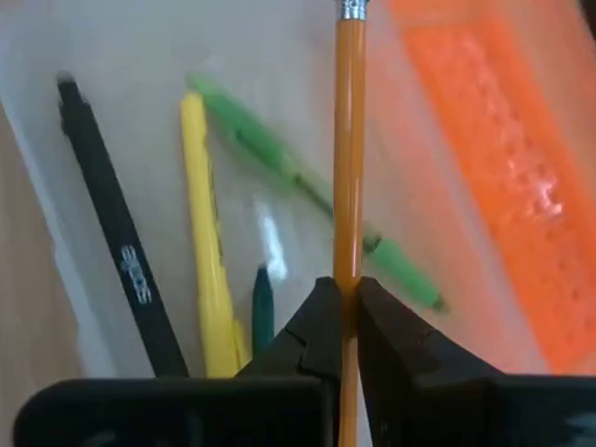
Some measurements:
In this picture, how far from the camera is the spot at pixel (592, 317) (meters)?
0.21 m.
Length of the straight line joining the spot at pixel (194, 230) and the spot at pixel (370, 207) (meters)?
0.08 m.
Check whether the spot at pixel (348, 266) lies at a greater depth than the spot at pixel (370, 207).
No.
If I'm looking through this camera, how far away is the spot at pixel (194, 230) (meters)?
0.15 m.
From the camera, how far is the spot at pixel (381, 147) (meters)?
0.19 m.
How far does the camera sit from the spot at pixel (375, 42) (meters)?
0.20 m.
